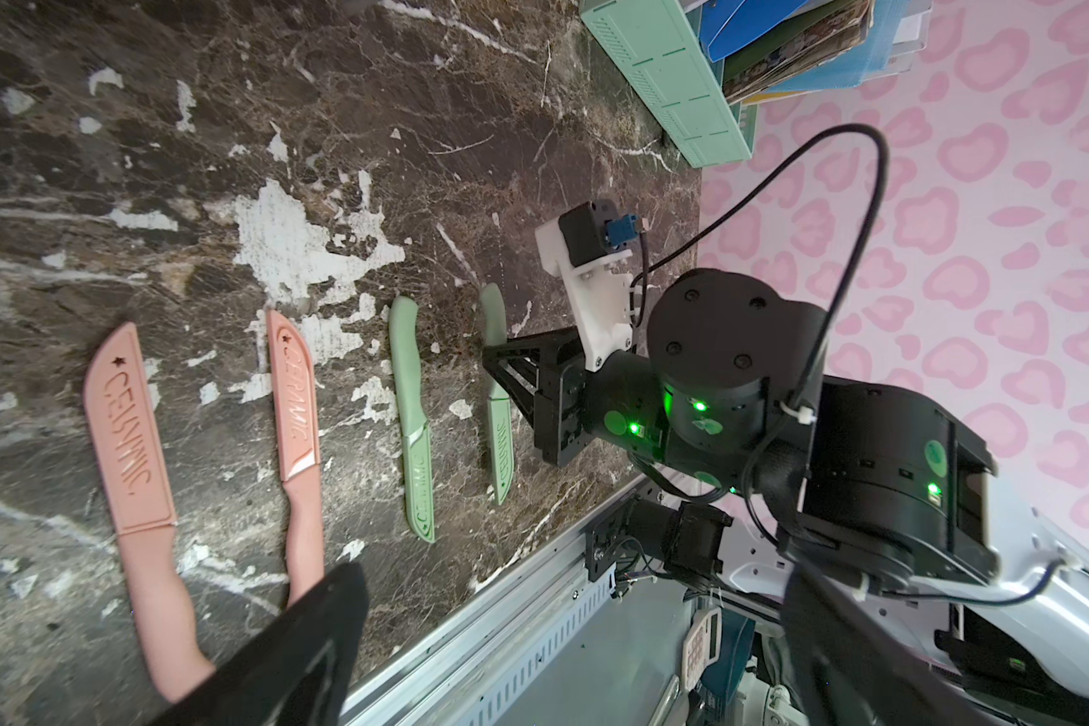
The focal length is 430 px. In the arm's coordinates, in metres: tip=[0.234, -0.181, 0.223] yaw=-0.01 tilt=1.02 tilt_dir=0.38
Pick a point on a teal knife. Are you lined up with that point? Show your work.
Teal knife: pixel (403, 317)
Going straight down, the gripper lands at: (219, 420)
Error right in the image ≈ 0.098 m
Error up in the image ≈ 0.042 m
Image right, in the arm's axes = (cos(yaw), sin(yaw)) = (cos(-0.01), sin(-0.01)) = (1.000, -0.010)
Image up, in the arm's axes = (-sin(yaw), cos(yaw)) = (0.010, 1.000)
Move = error right × image right + error up × image up = 0.098 × (1.000, -0.010) + 0.042 × (0.010, 1.000) = (0.098, 0.041) m
Goal = tip + move = (0.234, -0.181) + (0.098, 0.041) = (0.332, -0.140) m
Length of the move = √(0.098² + 0.041²) = 0.106 m
Lined up (within 0.02 m)? 0.106 ≥ 0.02, so no
